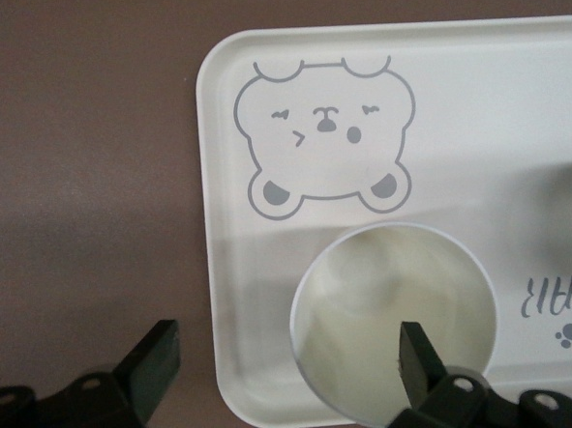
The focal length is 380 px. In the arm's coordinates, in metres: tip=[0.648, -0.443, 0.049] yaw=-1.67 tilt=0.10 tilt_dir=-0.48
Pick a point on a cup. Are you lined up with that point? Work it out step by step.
Cup: pixel (388, 273)
Going straight down, the gripper lands at: (292, 307)
Gap right in the picture ≈ 0.055 m
Gap up in the picture ≈ 0.019 m
Picture right, in the arm's axes = (cos(yaw), sin(yaw)) = (cos(-1.67), sin(-1.67)) = (-0.099, -0.995)
Picture up, in the arm's axes = (-sin(yaw), cos(yaw)) = (0.995, -0.099)
Move = gap right × picture right + gap up × picture up = 0.055 × (-0.099, -0.995) + 0.019 × (0.995, -0.099) = (0.013, -0.057) m
Target = tip + move = (0.648, -0.443) + (0.013, -0.057) = (0.661, -0.500) m
Length of the move = √(0.013² + (-0.057)²) = 0.058 m
Lined up (within 0.02 m)? 0.058 ≥ 0.02, so no
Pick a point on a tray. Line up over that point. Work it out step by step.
Tray: pixel (474, 130)
Going straight down, the gripper lands at: (292, 307)
Gap right in the picture ≈ 0.109 m
Gap up in the picture ≈ 0.101 m
Picture right, in the arm's axes = (cos(yaw), sin(yaw)) = (cos(-1.67), sin(-1.67)) = (-0.099, -0.995)
Picture up, in the arm's axes = (-sin(yaw), cos(yaw)) = (0.995, -0.099)
Move = gap right × picture right + gap up × picture up = 0.109 × (-0.099, -0.995) + 0.101 × (0.995, -0.099) = (0.090, -0.118) m
Target = tip + move = (0.648, -0.443) + (0.090, -0.118) = (0.738, -0.561) m
Length of the move = √(0.090² + (-0.118)²) = 0.148 m
Lined up to begin with (within 0.02 m)? 0.148 ≥ 0.02, so no
